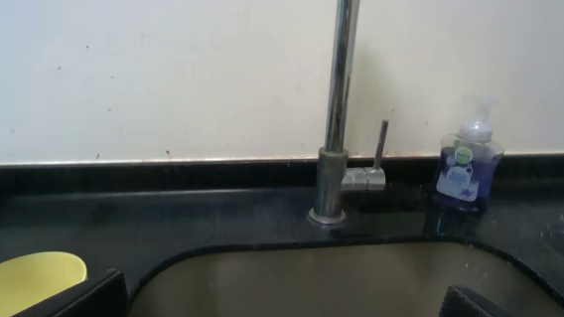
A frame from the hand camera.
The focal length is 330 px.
To approach the soap bottle located at (471, 153) from its side facing toward the gripper, should you come in from the right or left, in the camera's view?
1) right
2) left
-> 2
If the faucet got shoved away from the soap bottle located at (471, 153), would it move to the right from the camera's view?
1) yes
2) no
-> 2
